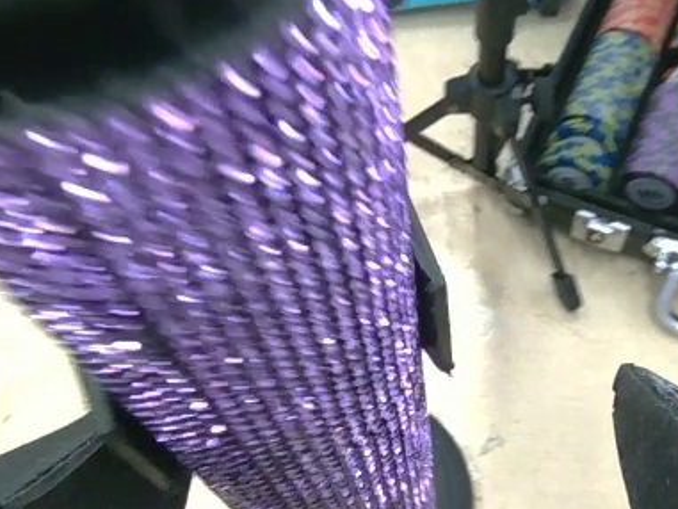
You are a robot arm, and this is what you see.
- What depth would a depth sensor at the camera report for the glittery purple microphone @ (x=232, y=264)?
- about 0.078 metres
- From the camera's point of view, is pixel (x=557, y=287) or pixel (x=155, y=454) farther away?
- pixel (x=557, y=287)
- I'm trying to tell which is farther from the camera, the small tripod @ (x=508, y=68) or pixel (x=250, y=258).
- the small tripod @ (x=508, y=68)
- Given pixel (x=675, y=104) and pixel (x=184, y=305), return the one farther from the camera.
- pixel (x=675, y=104)
